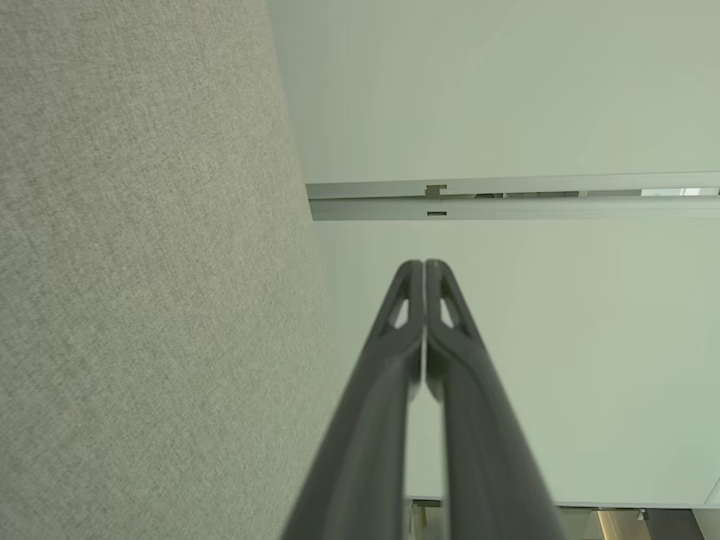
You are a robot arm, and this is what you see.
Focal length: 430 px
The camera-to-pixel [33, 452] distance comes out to 16.7cm.
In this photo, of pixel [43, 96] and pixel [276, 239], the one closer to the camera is pixel [43, 96].
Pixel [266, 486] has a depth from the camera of 33.3cm.
